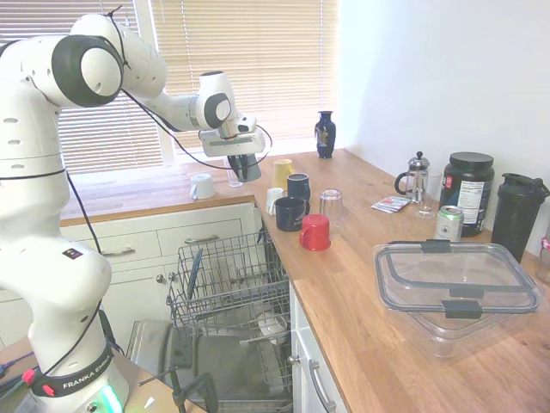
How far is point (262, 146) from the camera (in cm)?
101.6
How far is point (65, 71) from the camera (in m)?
0.48
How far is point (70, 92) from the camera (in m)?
0.50
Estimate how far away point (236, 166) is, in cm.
108.9
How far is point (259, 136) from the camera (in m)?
1.00
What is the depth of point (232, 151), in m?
1.05
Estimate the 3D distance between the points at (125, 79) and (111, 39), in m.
0.07
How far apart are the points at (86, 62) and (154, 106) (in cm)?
35.3
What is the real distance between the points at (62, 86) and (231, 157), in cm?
60.6
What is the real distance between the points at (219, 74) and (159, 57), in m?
0.25
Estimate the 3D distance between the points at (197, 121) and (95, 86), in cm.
37.9
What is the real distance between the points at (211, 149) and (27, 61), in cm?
58.6
